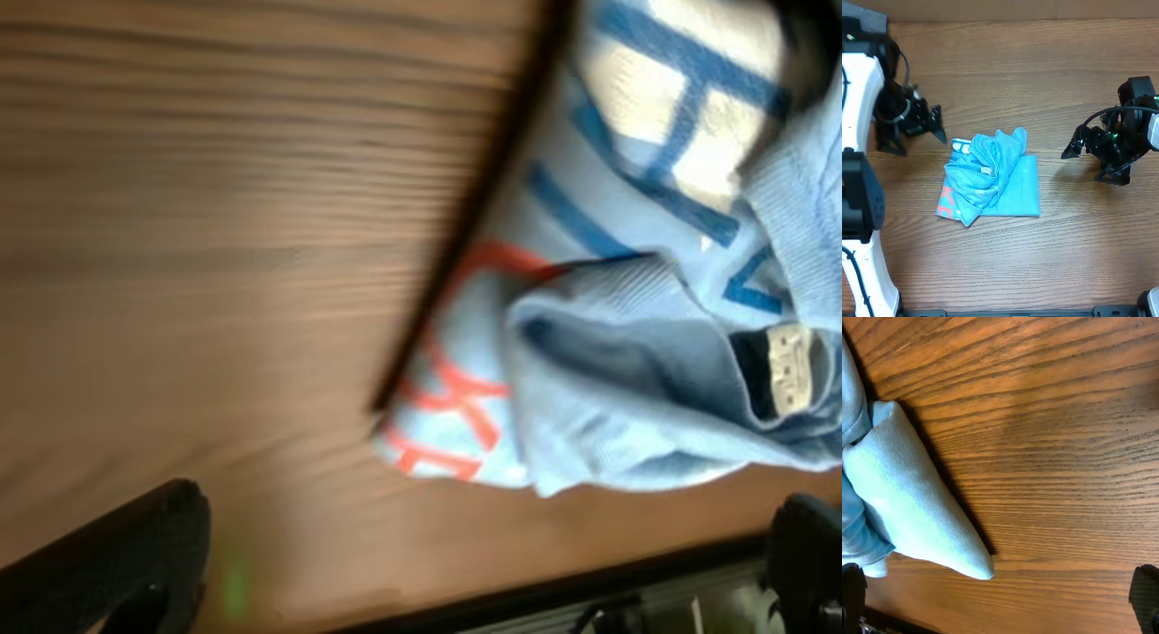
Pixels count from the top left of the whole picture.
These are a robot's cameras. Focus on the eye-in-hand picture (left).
How much reach is still needed along the approach axis to get level with the pink-red lettering at (483, 423)?
a. 102 mm
b. 10 mm
c. 22 mm
d. 48 mm
Answer: a
Left/right offset of the pink-red lettering at (483, 423) with respect to the end effector in millimeters?
Answer: left 3 mm
The gripper needs to line up with the small neck label at (788, 366); what side-to-side move does that take?
a. right 88 mm
b. left 88 mm
Answer: a
